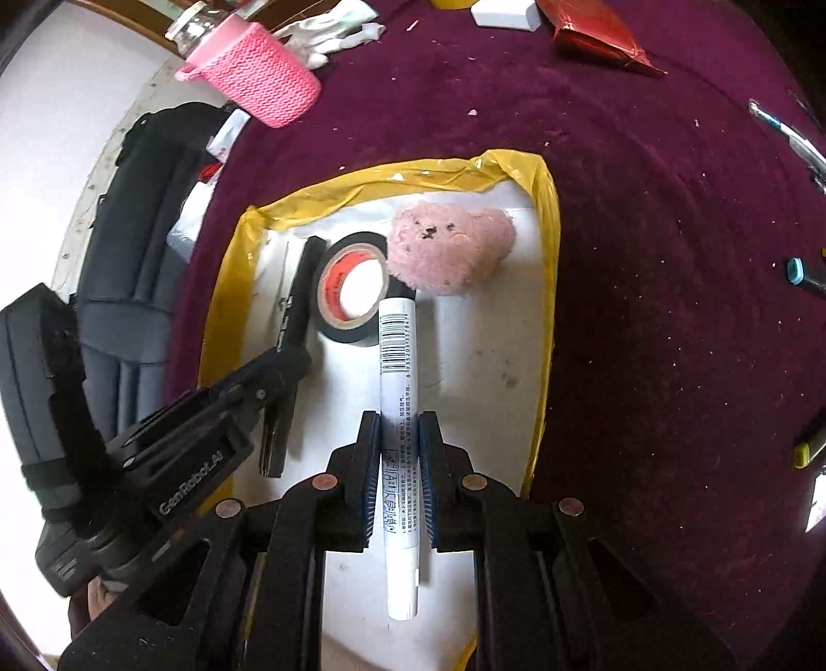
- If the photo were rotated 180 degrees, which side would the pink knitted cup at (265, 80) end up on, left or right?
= right
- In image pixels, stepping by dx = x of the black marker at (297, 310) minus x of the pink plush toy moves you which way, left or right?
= left
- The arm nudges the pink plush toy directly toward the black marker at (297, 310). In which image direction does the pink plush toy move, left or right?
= left
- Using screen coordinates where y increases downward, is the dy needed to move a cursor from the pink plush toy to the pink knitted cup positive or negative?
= negative
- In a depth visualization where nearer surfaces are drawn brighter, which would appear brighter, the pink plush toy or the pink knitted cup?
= the pink plush toy
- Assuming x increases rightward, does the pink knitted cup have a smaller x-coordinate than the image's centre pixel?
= yes
